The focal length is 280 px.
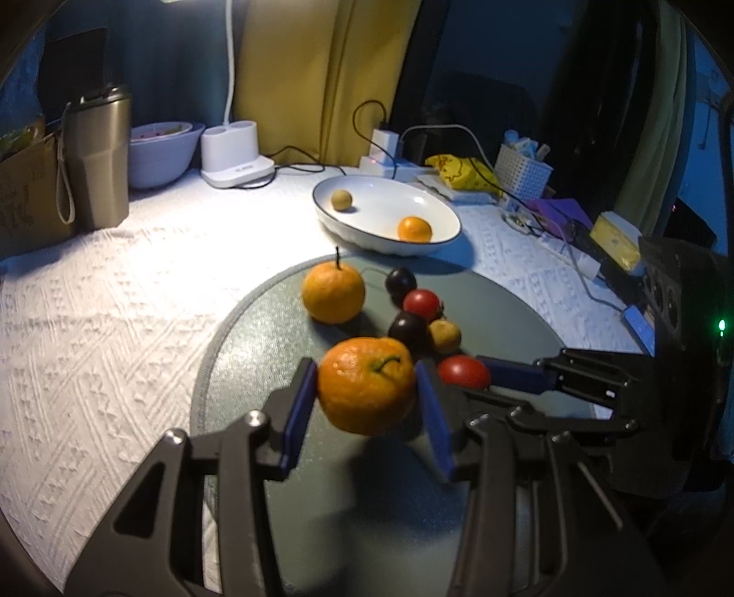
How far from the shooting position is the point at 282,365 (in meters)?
0.165

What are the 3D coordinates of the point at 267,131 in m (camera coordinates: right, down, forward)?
(-0.162, -0.274, 0.388)

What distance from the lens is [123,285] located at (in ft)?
0.569

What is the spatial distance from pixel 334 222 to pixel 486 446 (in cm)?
23.4

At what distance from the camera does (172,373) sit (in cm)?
14.1

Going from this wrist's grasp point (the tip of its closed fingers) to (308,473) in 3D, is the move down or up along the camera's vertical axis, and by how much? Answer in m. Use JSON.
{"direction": "down", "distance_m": 0.055}

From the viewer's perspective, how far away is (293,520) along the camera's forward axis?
0.328 feet

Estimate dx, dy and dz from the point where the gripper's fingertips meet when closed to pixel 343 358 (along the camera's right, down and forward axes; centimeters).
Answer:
(-0.8, -1.0, -1.9)

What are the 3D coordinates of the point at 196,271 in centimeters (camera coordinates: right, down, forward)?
(-14.4, -2.2, 20.9)

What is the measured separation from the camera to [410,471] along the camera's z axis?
131mm

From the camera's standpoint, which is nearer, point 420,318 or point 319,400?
point 319,400

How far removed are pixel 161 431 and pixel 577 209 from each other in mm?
763

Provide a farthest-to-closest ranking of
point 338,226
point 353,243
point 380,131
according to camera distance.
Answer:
point 380,131, point 353,243, point 338,226

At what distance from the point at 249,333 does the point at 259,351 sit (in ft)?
0.055

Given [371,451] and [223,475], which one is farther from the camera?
[371,451]

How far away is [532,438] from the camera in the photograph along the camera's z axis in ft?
0.226

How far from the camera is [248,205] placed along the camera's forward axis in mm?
309

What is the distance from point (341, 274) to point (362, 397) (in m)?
0.095

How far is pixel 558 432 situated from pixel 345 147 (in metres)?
0.511

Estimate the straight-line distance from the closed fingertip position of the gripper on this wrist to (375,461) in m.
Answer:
0.053

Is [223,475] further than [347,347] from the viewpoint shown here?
No

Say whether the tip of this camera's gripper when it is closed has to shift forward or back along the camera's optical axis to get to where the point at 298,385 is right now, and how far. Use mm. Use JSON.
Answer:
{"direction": "back", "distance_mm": 34}

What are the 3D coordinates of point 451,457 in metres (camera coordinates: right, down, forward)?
(0.024, 0.045, 0.068)

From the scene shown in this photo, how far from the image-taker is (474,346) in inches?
8.24

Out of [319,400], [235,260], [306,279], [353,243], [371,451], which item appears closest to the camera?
[319,400]

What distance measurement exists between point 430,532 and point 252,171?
432 mm

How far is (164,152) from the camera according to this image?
257mm
